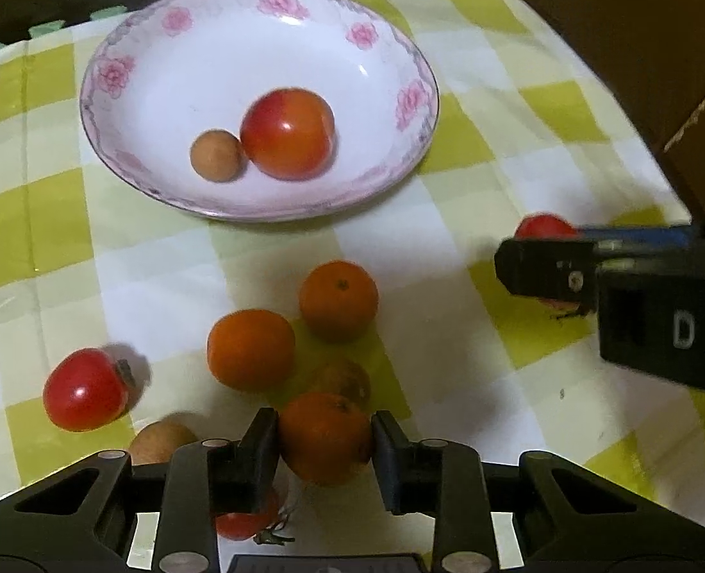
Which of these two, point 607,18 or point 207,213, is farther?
point 607,18

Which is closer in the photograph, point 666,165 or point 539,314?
point 539,314

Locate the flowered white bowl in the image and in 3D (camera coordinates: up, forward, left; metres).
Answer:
(381, 71), at (0.127, 0.264, -0.018)

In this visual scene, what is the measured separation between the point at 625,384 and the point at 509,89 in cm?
20.9

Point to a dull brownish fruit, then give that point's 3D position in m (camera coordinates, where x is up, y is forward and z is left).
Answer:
[344,380], at (-0.036, 0.180, 0.003)

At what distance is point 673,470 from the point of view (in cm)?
21.2

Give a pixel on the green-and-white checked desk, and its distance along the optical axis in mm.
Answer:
(9, 238), 192 mm

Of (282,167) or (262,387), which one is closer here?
(262,387)

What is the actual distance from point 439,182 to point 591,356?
0.412 ft

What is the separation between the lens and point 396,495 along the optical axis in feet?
0.333

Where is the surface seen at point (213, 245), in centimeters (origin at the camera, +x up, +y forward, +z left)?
(1.9, 21.5, 6.4)

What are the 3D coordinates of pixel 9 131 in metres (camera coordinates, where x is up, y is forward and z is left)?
(0.094, 0.216, 0.197)

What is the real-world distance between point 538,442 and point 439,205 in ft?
0.429

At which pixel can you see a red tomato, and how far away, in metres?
(84, 390), 0.152 metres

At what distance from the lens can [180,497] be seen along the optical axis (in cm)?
7.6

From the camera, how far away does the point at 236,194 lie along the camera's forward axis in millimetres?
217

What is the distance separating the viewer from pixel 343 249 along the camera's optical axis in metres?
0.228

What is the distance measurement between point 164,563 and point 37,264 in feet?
0.614

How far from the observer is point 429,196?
0.252 metres

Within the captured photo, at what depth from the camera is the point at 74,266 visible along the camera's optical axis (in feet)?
0.638

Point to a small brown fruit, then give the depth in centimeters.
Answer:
(160, 438), 15.3 centimeters

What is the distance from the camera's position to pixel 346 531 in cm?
17.4
